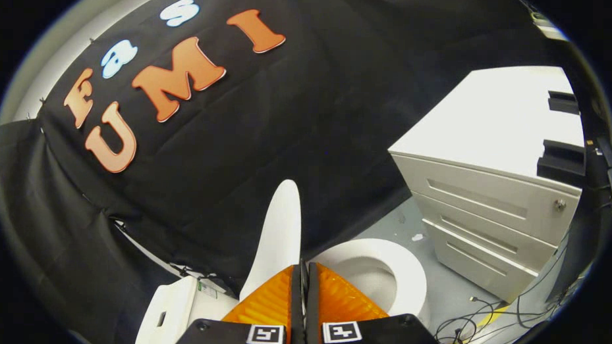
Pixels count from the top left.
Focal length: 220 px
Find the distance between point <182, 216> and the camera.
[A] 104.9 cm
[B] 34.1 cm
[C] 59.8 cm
[A]
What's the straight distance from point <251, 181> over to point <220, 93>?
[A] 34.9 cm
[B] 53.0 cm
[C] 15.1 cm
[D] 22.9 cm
[B]
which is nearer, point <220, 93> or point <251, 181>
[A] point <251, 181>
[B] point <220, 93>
[B]
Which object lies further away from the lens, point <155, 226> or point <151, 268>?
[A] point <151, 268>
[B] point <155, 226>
[B]
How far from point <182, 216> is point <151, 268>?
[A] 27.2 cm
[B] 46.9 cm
[B]
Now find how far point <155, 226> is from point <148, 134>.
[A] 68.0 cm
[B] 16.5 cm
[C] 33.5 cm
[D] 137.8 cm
[A]
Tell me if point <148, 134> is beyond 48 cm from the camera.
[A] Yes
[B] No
[A]
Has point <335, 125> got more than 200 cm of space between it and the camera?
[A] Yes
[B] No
[B]
